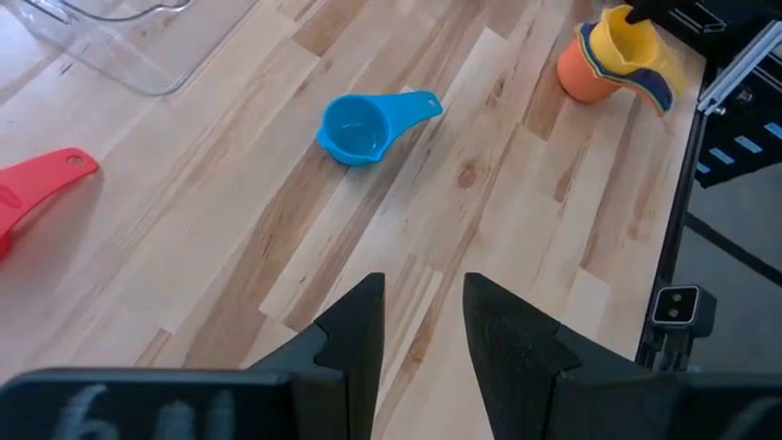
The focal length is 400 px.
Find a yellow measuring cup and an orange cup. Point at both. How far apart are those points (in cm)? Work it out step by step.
Yellow measuring cup: at (628, 47), depth: about 45.8 cm
Orange cup: at (588, 87), depth: about 46.9 cm
Gap across the image: about 6.1 cm
Depth gap = 46.9 - 45.8 = 1.1 cm
Total distance = sqrt(gap across the image^2 + depth gap^2) = sqrt(6.1^2 + 1.1^2) = 6.2 cm
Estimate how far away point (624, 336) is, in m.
0.422
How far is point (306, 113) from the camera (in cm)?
39.6
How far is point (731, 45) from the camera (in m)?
0.575
